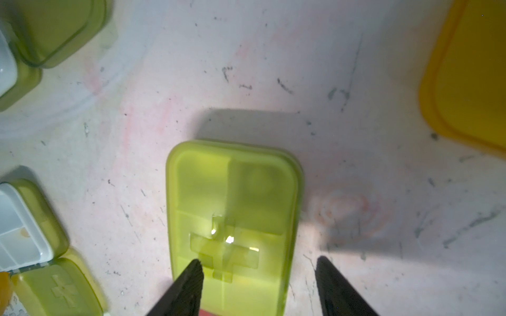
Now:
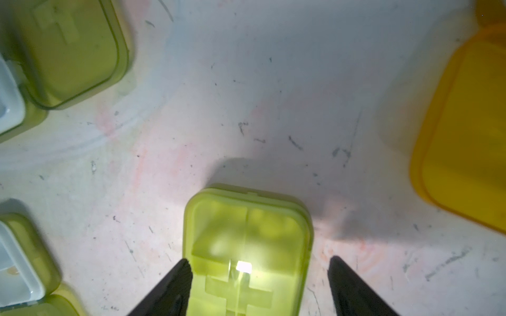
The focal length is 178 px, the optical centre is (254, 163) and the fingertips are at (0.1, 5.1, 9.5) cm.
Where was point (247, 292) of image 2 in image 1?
[232, 250]
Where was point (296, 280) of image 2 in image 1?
[285, 238]
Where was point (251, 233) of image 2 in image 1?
[234, 187]
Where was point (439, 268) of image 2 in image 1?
[461, 233]
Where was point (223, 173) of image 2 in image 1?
[209, 128]
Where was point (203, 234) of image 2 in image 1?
[186, 189]
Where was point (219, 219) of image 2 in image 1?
[202, 171]
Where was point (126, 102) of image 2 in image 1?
[110, 56]
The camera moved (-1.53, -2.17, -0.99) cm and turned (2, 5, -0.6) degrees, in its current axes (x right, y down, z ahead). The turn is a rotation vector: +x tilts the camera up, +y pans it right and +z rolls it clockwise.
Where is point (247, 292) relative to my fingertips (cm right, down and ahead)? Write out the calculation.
Same point in image 1: (232, 250)
Lens distortion: small, but non-square pixels can throw off triangulation
Estimated depth ~ 10.1 cm
Right of the camera ~ -0.4 cm
Down from the camera ~ 6.8 cm
From the fingertips = (right, down, depth) - fingertips = (-0.4, 6.8, 10.1) - (0.1, 5.1, 9.5) = (-0.5, 1.7, 0.6) cm
Between the fingers? no
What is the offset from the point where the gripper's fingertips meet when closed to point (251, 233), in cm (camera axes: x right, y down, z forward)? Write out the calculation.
Same point in image 1: (234, 187)
Lens distortion: small, but non-square pixels can throw off triangulation
Estimated depth ~ 9.6 cm
Right of the camera ~ -0.2 cm
Down from the camera ~ 3.5 cm
From the fingertips = (right, down, depth) - fingertips = (-0.2, 3.5, 9.6) - (0.1, 5.1, 9.5) = (-0.3, -1.6, 0.1) cm
Between the fingers? maybe
